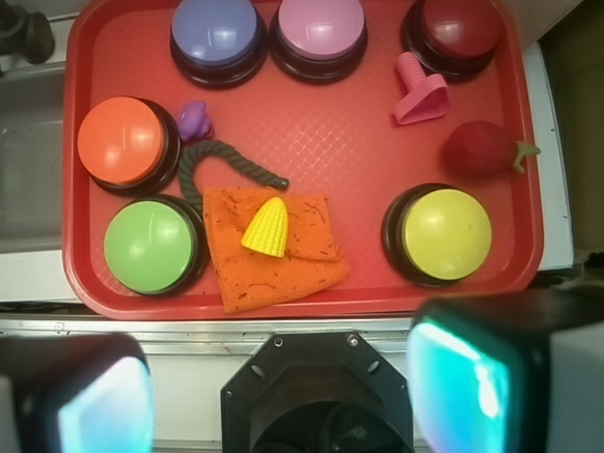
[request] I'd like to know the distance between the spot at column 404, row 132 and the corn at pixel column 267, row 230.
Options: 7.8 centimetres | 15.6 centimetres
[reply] 15.6 centimetres
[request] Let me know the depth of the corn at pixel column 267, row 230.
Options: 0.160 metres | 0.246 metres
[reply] 0.246 metres
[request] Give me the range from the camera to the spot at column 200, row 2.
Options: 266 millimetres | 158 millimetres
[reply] 266 millimetres
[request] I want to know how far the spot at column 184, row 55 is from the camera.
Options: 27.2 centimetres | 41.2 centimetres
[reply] 27.2 centimetres
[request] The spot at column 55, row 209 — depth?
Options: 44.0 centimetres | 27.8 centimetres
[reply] 27.8 centimetres
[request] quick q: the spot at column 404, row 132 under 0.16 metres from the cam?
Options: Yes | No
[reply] No
